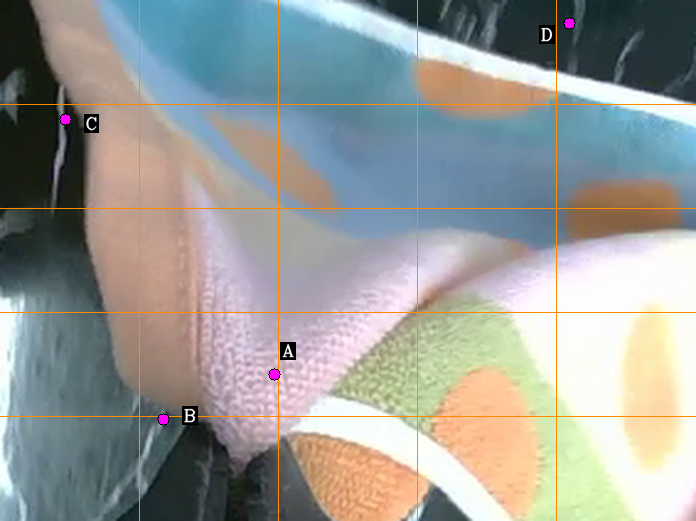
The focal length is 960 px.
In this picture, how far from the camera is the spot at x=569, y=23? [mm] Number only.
386
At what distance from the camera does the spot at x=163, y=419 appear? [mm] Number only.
312
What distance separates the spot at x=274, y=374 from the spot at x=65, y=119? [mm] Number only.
183
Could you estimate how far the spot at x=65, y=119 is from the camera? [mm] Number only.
289
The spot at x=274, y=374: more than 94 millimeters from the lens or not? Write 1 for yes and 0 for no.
1
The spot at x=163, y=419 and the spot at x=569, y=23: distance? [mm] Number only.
217
